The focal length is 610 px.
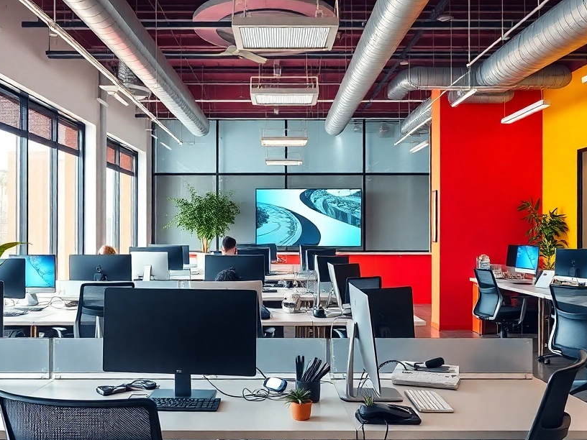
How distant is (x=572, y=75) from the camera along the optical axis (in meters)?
8.86

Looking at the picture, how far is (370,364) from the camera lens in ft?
8.25

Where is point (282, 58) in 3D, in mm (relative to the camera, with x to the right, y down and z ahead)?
(-179, -2550, 9706)

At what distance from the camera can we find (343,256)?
8435mm

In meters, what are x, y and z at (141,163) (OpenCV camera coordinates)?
(-3.26, -1.21, 13.03)

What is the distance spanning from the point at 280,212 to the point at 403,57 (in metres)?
5.18

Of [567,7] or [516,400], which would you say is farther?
[567,7]

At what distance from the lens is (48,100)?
799cm

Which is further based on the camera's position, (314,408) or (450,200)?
(450,200)

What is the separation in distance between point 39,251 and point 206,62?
393 cm

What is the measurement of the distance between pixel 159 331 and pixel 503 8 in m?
6.50

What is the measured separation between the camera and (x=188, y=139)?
1337cm

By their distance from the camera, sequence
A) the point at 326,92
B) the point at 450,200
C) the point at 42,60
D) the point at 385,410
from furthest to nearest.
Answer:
1. the point at 326,92
2. the point at 450,200
3. the point at 42,60
4. the point at 385,410

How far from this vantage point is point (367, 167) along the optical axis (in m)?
13.2

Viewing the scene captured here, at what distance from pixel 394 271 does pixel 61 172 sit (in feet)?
22.5

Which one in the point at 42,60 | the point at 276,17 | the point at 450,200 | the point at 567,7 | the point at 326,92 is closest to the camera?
the point at 276,17

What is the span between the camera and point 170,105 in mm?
9276

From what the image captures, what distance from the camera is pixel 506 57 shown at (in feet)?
23.0

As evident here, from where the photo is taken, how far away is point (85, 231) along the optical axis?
9.76m

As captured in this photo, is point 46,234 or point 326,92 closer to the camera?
point 46,234

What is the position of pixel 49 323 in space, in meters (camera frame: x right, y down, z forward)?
(-1.94, 0.83, 4.79)

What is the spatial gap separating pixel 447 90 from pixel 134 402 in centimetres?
720

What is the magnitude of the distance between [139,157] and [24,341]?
10.4 metres
